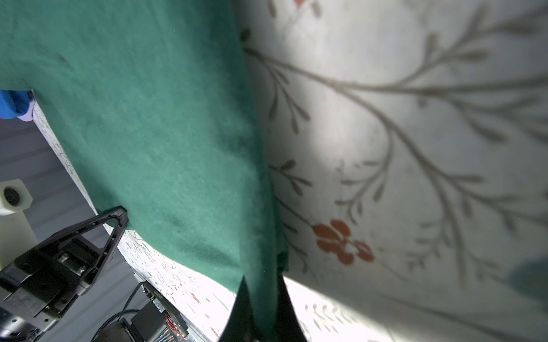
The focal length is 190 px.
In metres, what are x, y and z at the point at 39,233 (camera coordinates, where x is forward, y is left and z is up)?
(0.532, 0.624, -0.175)

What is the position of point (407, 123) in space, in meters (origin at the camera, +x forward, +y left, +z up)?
(0.041, -0.031, 0.009)

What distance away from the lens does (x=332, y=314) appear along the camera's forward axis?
0.09 meters

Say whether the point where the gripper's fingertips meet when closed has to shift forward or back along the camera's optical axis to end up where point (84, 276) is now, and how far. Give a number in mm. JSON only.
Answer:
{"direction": "forward", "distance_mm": 112}

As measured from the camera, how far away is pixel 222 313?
7.73 inches

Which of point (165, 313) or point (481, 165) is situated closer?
point (481, 165)

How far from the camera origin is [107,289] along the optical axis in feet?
2.11

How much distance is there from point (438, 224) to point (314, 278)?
0.176 feet

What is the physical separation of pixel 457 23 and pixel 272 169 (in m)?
0.05

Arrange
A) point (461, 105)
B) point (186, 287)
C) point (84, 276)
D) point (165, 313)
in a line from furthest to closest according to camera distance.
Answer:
point (165, 313) > point (186, 287) > point (84, 276) > point (461, 105)

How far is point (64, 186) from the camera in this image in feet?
1.88

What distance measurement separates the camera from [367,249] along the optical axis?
0.200 feet

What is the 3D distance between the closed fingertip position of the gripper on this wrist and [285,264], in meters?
0.02

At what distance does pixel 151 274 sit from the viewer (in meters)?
0.40

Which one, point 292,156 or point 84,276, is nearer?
point 292,156

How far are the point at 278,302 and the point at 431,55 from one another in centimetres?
7.9

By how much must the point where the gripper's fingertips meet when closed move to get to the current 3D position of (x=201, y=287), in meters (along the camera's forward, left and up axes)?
(0.108, 0.066, -0.068)

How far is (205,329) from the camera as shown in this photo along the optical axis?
0.972 ft

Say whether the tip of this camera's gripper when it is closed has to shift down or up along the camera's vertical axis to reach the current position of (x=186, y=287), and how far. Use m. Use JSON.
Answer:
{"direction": "down", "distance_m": 0.097}

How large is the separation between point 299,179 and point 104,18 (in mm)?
78

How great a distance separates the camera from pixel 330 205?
62 mm

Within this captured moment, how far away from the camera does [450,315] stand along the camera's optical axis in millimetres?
54

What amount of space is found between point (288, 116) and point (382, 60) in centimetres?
2.5

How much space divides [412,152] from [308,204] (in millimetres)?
34

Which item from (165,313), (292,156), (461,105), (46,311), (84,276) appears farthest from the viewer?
(165,313)

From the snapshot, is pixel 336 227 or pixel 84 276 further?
pixel 84 276

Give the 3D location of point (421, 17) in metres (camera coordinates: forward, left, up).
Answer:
(0.034, -0.028, 0.025)
